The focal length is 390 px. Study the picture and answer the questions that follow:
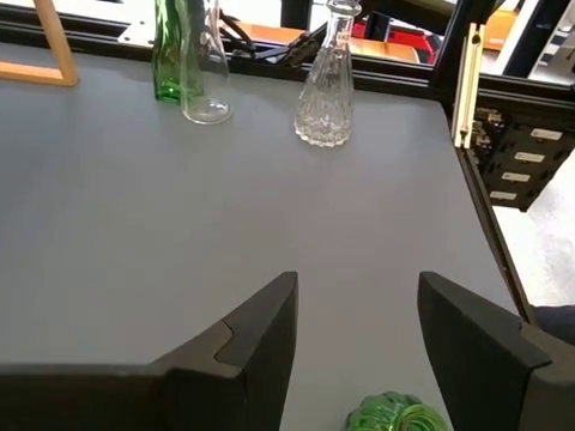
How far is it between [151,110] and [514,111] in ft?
1.618

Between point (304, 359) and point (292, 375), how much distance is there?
1.4 centimetres

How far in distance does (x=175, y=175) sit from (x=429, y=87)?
36.7 centimetres

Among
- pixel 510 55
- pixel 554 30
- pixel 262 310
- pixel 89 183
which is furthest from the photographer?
pixel 510 55

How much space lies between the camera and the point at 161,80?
469 mm

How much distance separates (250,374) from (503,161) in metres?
0.641

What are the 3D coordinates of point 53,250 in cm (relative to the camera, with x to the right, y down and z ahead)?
(-18.6, 2.8, 32.4)

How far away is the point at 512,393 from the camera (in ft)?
0.194

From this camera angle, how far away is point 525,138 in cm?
55.5

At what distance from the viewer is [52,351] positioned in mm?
269

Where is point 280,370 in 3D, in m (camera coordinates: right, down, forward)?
(-0.001, 0.033, 0.082)

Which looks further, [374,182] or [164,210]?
[374,182]

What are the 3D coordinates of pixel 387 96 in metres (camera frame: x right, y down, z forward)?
(0.141, -0.167, 0.536)

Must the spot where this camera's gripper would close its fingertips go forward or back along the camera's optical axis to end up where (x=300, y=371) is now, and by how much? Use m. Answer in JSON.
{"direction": "forward", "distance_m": 0.161}

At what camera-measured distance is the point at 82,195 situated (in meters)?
0.367

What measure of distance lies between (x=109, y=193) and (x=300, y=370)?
237 millimetres

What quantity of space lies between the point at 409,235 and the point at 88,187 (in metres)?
0.304

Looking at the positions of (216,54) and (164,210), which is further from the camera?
(216,54)

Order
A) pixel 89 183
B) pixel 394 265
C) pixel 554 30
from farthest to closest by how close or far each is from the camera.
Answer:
pixel 554 30, pixel 89 183, pixel 394 265

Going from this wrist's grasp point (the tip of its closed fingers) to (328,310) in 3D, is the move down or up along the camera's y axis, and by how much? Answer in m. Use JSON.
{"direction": "down", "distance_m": 0.055}

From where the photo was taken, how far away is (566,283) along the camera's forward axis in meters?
1.370

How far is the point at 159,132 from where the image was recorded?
0.438 metres

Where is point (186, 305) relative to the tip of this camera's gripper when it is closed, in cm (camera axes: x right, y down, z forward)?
(-9.5, 4.8, 19.0)

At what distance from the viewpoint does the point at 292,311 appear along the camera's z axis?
91 mm

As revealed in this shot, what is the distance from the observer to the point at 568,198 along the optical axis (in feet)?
5.644

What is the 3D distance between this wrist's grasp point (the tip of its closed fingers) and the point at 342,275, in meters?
0.222

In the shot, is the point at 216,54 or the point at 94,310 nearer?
the point at 94,310
